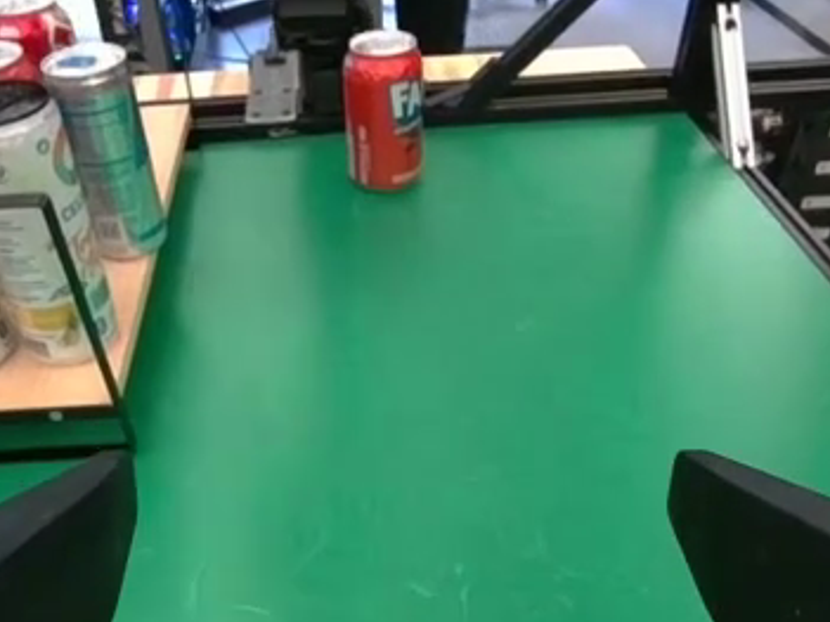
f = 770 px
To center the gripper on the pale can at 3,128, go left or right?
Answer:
left
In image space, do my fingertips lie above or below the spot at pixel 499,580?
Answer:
above
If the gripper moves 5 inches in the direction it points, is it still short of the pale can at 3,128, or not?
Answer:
yes
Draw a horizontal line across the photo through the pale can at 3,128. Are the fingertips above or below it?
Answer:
below
